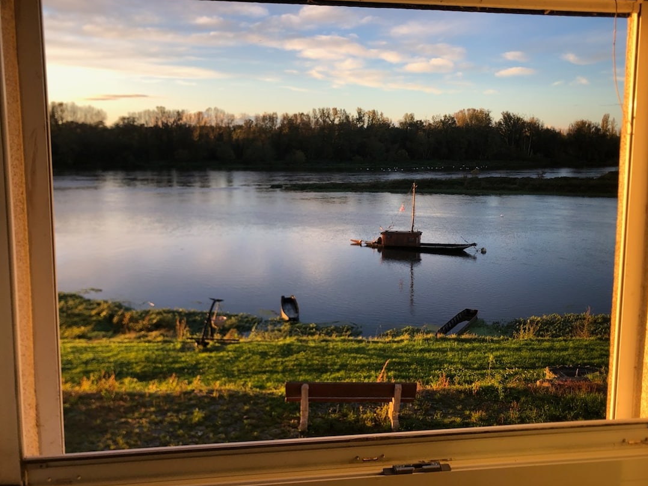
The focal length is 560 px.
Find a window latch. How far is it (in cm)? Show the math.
Pixel: (417, 468)
Endpoints: (383, 470), (450, 465)
Apparent span = √((450 − 383)² + (470 − 465)²) = 67 px
Physical span ≈ 11.5 cm
Depth = focal length × physical span / apparent span = 560 × 11.5 / 67 = 96.1 cm
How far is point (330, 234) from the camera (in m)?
1.193
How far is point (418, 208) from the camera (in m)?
1.185
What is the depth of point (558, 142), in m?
1.215
